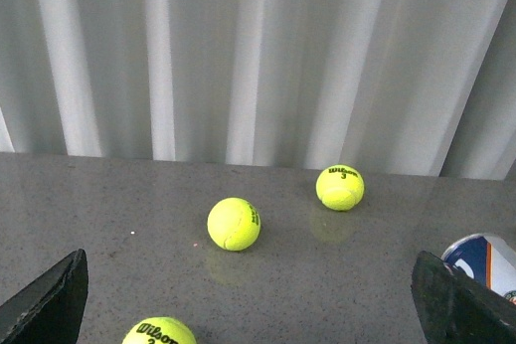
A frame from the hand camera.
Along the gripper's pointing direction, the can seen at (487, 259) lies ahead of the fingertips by 18.9 cm.
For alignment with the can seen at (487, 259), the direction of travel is right.
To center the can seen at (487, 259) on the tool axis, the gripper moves 23.7 cm right and 16.3 cm down.
